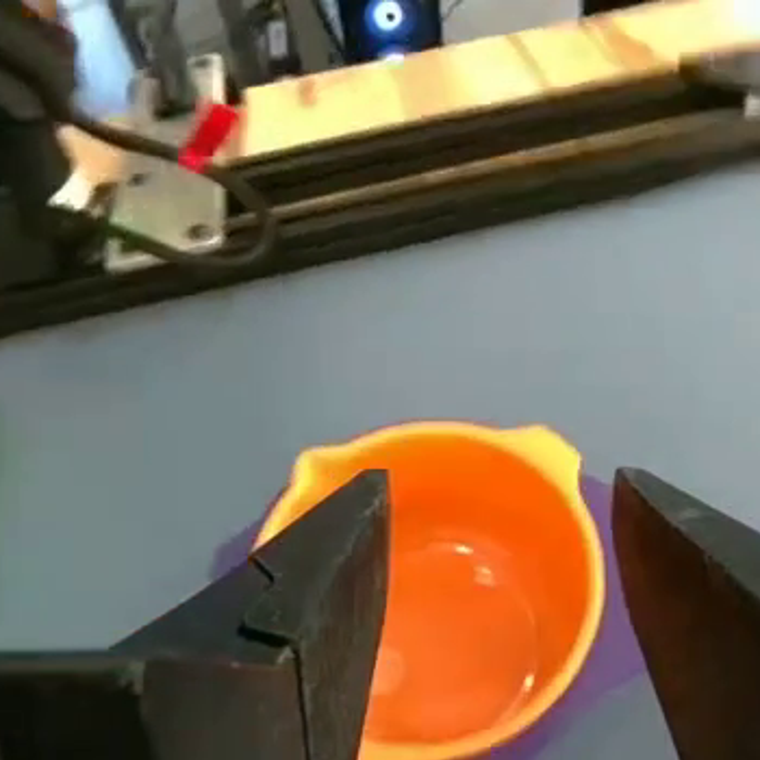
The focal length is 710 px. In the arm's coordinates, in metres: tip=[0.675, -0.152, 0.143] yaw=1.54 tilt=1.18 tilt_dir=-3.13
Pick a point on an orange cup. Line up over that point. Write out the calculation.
Orange cup: at (454, 585)
Going straight down, the gripper lands at: (535, 757)
Gap right in the picture ≈ -0.018 m
Gap up in the picture ≈ 0.036 m
Picture right, in the arm's axes = (cos(yaw), sin(yaw)) = (cos(1.54), sin(1.54)) = (0.031, 1.000)
Picture up, in the arm's axes = (-sin(yaw), cos(yaw)) = (-1.000, 0.031)
Move = gap right × picture right + gap up × picture up = -0.018 × (0.031, 1.000) + 0.036 × (-1.000, 0.031) = (-0.037, -0.017) m
Goal = tip + move = (0.675, -0.152) + (-0.037, -0.017) = (0.638, -0.169) m
Distance to move = √((-0.037)² + (-0.017)²) = 0.041 m
Lined up before moving (within 0.02 m)? 0.041 ≥ 0.02, so no
